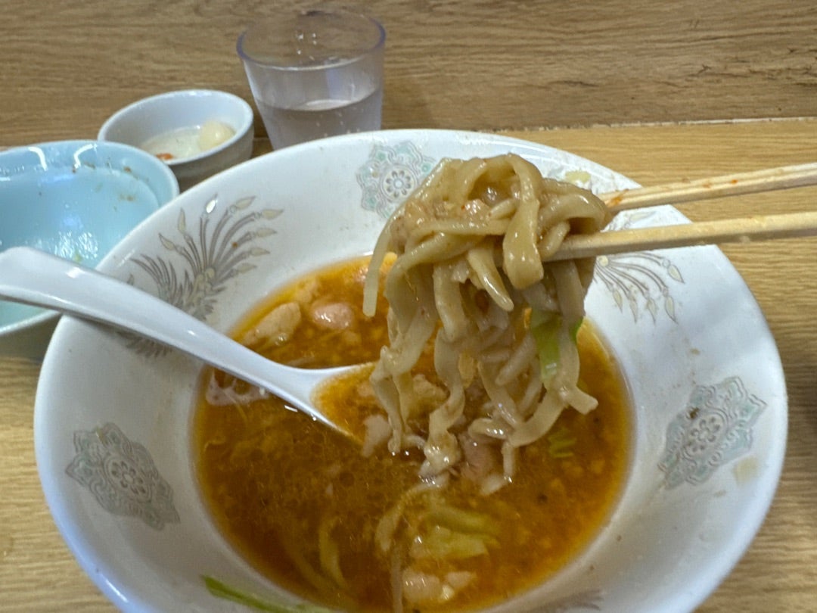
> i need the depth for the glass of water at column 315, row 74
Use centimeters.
About 41.7 centimeters.
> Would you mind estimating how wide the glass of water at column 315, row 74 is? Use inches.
About 2.8 inches.
